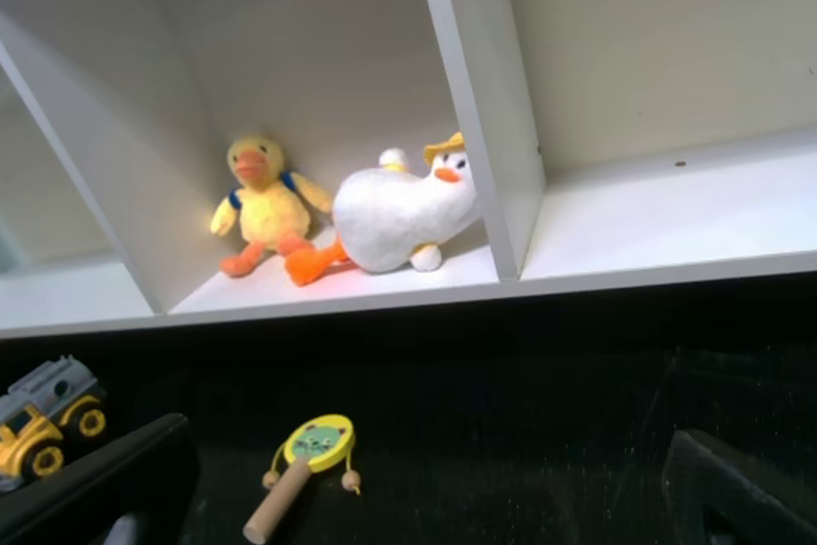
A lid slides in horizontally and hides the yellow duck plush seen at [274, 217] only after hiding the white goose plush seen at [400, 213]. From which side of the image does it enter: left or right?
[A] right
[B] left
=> A
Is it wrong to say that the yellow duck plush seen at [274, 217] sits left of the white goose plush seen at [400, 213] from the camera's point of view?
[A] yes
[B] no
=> B
